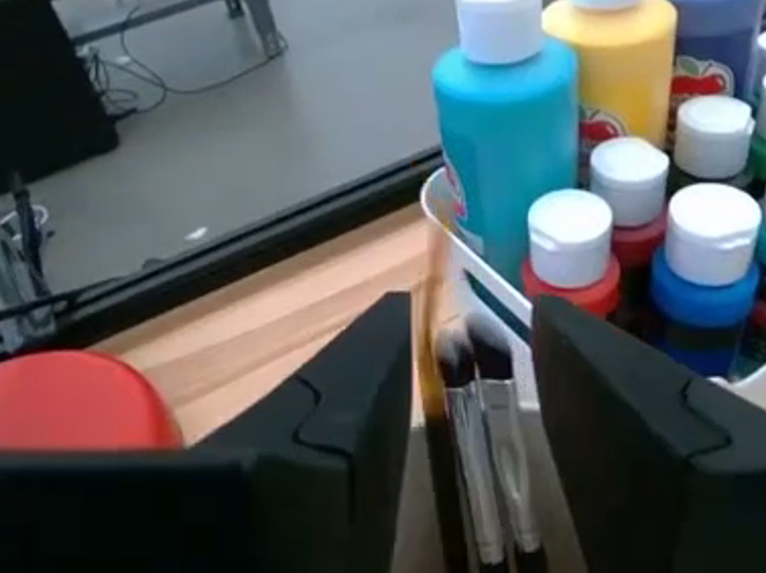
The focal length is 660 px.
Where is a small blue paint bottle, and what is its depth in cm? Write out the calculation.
Location: (502, 76)
Endpoints: (442, 130), (578, 124)
Apparent size = sqrt((578 - 442)^2 + (130 - 124)^2) = 136 px
True size ≈ 4.7 cm
Depth = focal length * true size / apparent size = 660 * 4.7 / 136 = 22.8 cm
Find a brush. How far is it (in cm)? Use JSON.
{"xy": [506, 462], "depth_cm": 13.7}
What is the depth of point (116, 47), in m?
2.84
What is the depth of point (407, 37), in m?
2.59
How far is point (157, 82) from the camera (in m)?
2.58
